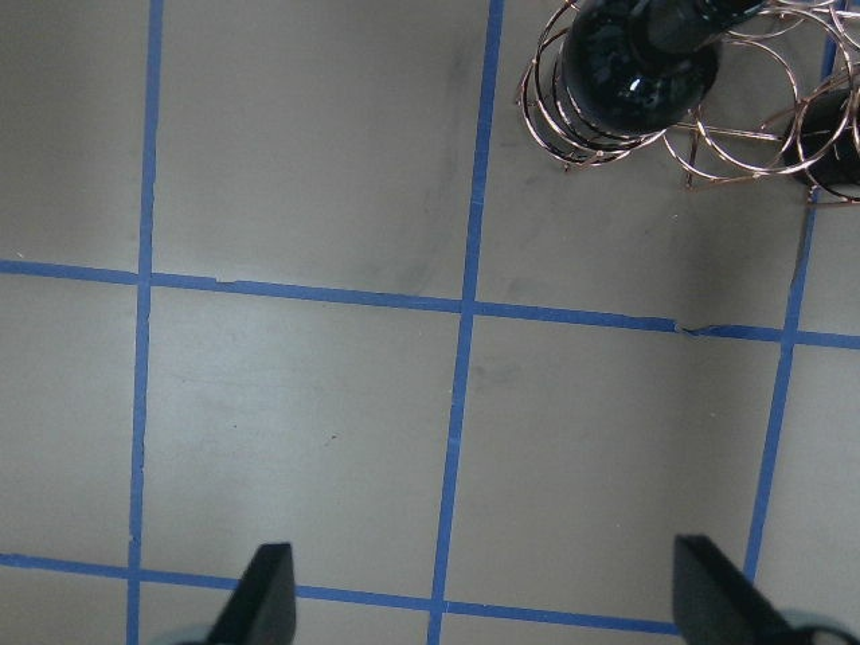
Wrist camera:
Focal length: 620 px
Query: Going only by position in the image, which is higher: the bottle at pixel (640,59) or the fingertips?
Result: The bottle at pixel (640,59) is higher in the image.
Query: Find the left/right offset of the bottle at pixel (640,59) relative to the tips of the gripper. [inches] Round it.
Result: Roughly 3 in to the right for the bottle at pixel (640,59).
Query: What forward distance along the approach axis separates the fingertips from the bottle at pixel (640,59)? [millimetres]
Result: About 120 mm along the axis.
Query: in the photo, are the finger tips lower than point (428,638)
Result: No.
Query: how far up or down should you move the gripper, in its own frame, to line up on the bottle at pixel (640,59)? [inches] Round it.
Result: The up/down move of the end effector in its own frame that lines it up with the bottle at pixel (640,59) is 6 in up.
